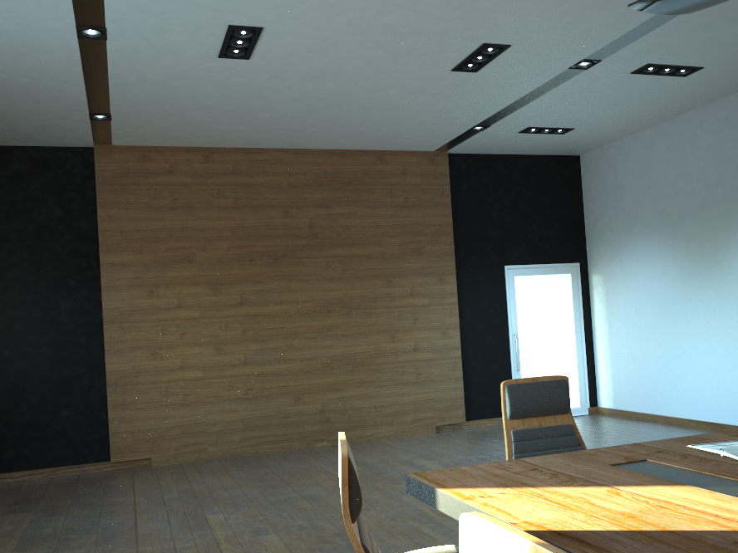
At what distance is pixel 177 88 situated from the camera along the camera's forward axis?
676cm

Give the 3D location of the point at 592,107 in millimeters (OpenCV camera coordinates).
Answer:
(2482, -1871, 8230)

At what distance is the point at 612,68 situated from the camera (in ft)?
22.8

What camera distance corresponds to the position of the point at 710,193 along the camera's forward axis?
27.4 feet

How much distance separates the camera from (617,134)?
9.53m

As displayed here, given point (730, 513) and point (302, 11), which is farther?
point (302, 11)

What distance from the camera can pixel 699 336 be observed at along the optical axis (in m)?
8.55

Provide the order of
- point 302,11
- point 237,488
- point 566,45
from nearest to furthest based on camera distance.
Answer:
1. point 302,11
2. point 566,45
3. point 237,488

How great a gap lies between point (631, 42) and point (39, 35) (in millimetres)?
4721

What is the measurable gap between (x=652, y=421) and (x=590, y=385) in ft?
4.07

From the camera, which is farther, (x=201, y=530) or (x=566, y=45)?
(x=566, y=45)

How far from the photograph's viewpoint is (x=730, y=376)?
26.6 ft

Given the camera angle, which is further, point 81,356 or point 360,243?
point 360,243

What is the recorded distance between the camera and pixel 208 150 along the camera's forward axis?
888cm

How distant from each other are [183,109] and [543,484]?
5.77 meters

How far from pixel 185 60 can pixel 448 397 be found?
5470 millimetres

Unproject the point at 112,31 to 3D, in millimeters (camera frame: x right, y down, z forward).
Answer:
(-1872, -1784, 5462)

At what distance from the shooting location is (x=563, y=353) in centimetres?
1035

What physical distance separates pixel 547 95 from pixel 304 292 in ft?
12.0

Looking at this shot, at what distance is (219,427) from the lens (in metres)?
8.64

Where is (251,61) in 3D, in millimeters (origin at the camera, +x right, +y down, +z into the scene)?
(-981, -1790, 6225)

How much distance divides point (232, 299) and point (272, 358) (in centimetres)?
86

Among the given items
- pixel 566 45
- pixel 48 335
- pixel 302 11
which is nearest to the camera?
pixel 302 11
